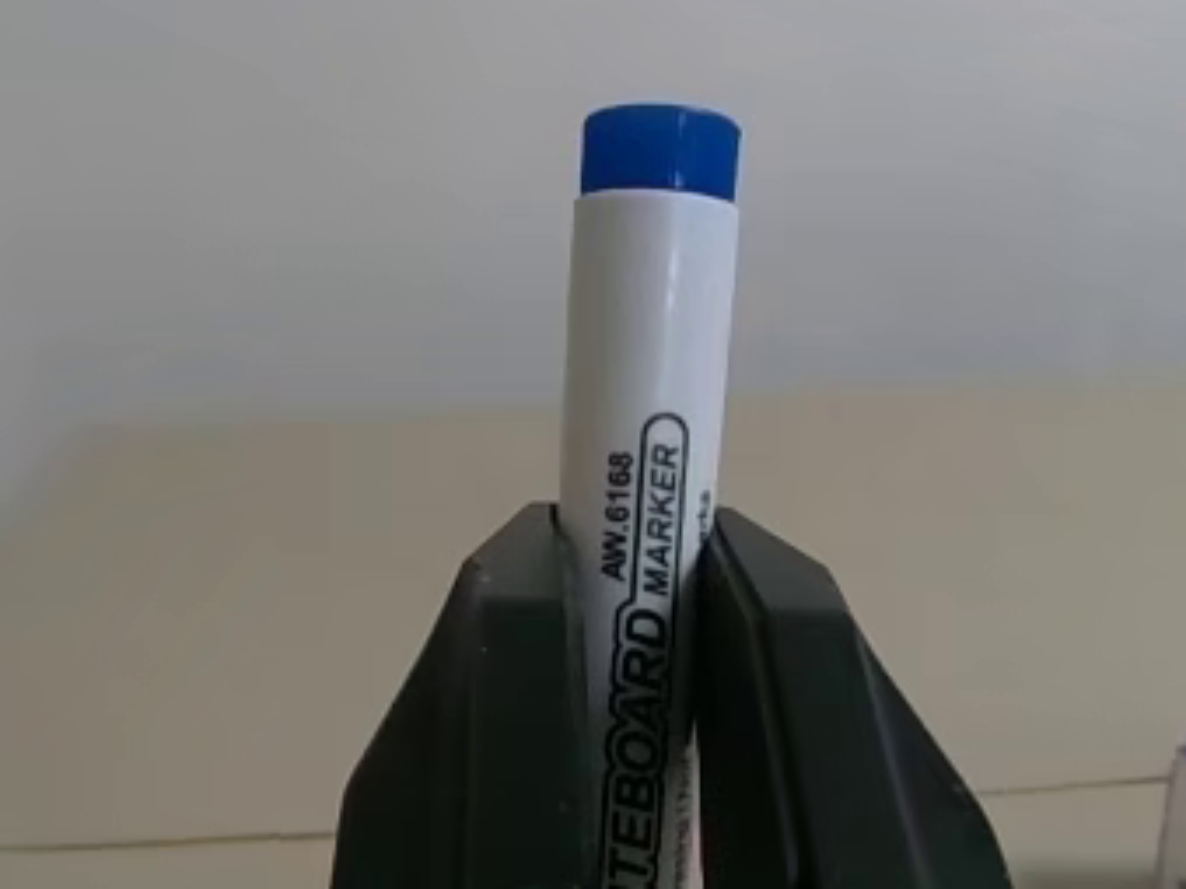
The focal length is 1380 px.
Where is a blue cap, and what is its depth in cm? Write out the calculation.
Location: (680, 148)
Opposite edges: (586, 145), (736, 156)
Size in pixels = sqrt((736 - 586)^2 + (156 - 145)^2) = 150 px
Real size ≈ 1.3 cm
Distance from the camera = focal length * real size / size in pixels = 1380 * 1.3 / 150 = 12.0 cm
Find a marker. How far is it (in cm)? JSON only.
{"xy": [655, 215], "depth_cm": 11.6}
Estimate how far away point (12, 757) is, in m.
0.571
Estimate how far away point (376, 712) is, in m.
0.594
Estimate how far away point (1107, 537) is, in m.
0.751
